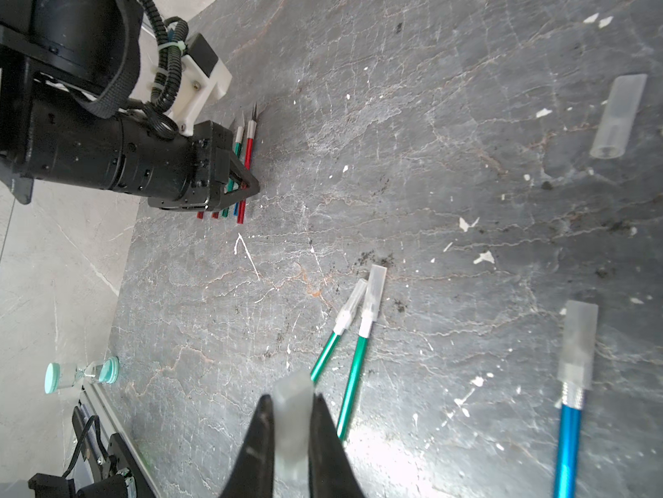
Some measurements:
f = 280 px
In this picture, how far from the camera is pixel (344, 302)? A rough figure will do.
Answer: 244 mm
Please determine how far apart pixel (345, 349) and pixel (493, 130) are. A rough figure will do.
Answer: 185 mm
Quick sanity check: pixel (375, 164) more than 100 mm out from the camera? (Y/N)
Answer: Y
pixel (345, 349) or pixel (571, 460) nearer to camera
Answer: pixel (571, 460)
